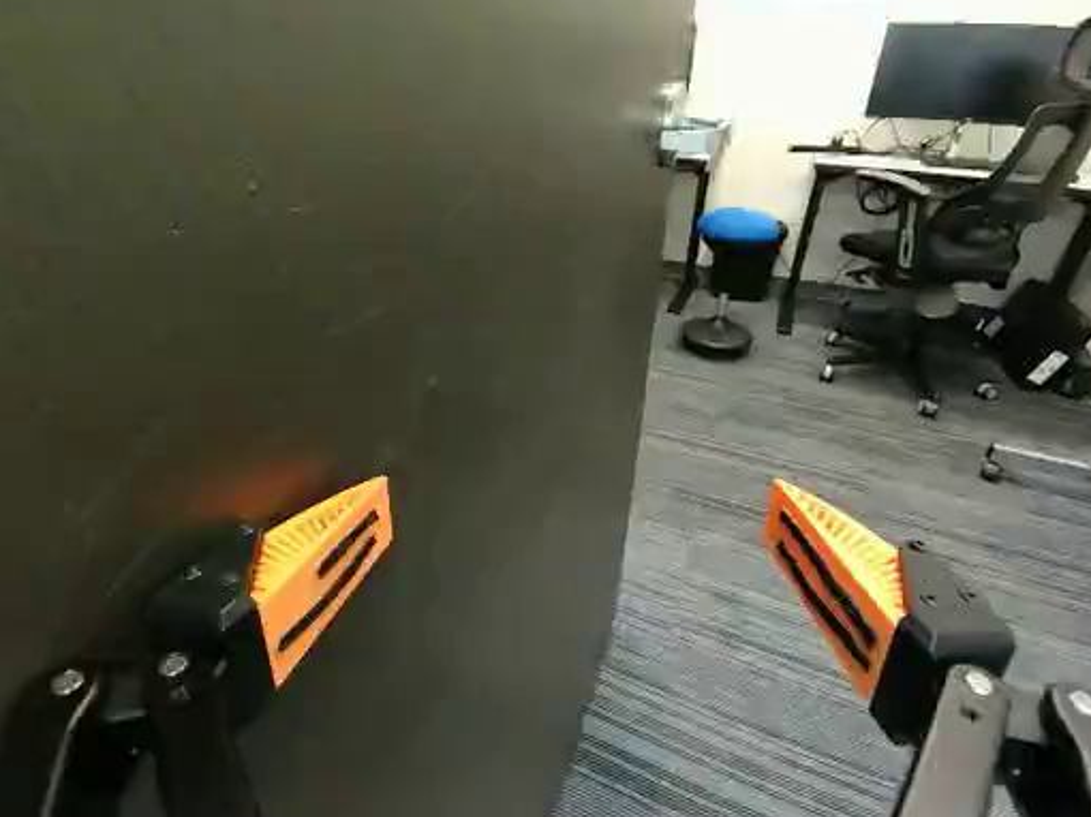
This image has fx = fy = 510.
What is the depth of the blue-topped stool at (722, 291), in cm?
205.7
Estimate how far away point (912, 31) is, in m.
2.053
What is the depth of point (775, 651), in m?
1.092
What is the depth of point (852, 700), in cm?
100.4
